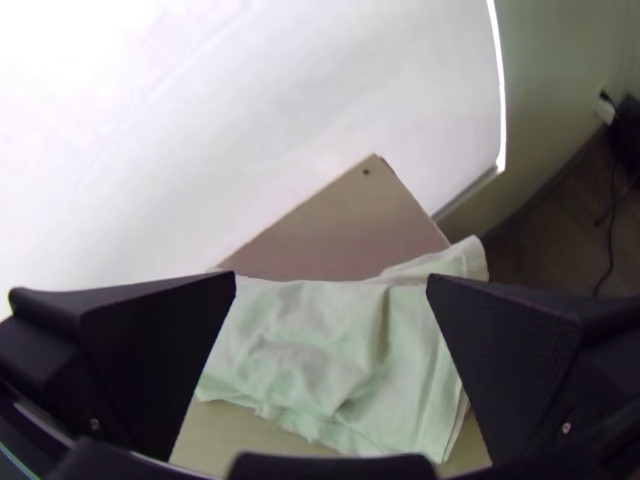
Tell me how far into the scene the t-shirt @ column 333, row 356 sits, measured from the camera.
21.7 centimetres
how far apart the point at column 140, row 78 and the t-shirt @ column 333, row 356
29.3 centimetres
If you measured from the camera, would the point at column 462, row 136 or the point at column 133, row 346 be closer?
the point at column 133, row 346
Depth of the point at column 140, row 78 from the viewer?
21.9 centimetres
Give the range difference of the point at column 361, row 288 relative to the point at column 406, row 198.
-7.7 centimetres
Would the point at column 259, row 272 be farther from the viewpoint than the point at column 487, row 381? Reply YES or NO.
YES
